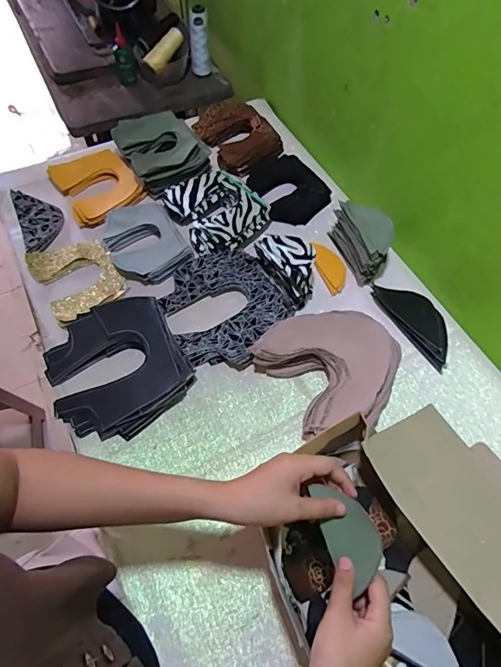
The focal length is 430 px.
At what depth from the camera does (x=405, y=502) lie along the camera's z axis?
48.2 centimetres

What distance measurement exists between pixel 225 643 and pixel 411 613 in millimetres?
207

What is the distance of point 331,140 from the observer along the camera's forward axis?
81.2 cm

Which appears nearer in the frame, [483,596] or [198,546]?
[483,596]

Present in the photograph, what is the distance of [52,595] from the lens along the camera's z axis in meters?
0.277

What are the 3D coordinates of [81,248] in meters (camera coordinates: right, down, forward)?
(-0.291, -0.146, 0.737)

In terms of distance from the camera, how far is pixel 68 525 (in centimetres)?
38.1

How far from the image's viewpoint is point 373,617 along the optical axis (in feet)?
1.181

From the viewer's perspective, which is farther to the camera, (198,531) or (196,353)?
(196,353)

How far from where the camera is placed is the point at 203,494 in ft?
1.269

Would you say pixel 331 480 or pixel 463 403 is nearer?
pixel 331 480

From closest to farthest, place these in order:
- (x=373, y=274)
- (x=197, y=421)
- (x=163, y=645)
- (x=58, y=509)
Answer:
1. (x=58, y=509)
2. (x=163, y=645)
3. (x=197, y=421)
4. (x=373, y=274)

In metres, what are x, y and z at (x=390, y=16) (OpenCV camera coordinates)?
(0.187, -0.424, 0.572)

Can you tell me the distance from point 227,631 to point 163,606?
0.255 ft

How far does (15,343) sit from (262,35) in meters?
1.169

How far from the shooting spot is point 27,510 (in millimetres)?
364

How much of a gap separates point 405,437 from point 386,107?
49.0 cm

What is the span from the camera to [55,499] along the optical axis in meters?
0.367

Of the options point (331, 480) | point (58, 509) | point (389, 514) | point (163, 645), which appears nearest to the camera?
point (58, 509)

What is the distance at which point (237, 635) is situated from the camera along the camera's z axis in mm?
480

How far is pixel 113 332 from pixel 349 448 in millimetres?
378

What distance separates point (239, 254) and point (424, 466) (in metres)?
0.424

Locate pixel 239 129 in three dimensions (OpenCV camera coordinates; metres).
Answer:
(-0.023, -0.422, 0.886)
